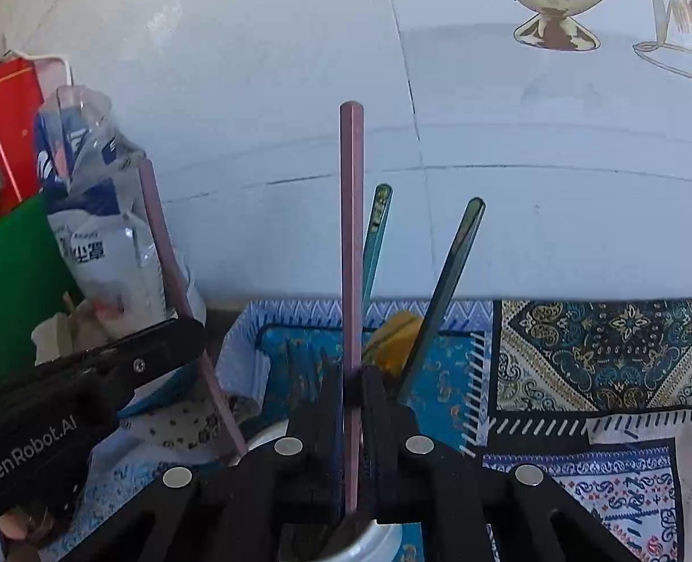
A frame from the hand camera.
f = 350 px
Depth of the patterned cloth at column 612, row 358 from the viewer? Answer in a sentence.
The patterned cloth at column 612, row 358 lies at roughly 9.3 inches from the camera.
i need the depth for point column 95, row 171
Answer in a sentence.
The image puts point column 95, row 171 at a depth of 7.5 inches.
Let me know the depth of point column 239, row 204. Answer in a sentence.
The distance from the camera to point column 239, row 204 comes out to 11.7 inches.
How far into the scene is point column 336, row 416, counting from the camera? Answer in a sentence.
Point column 336, row 416 sits 3.5 inches from the camera.
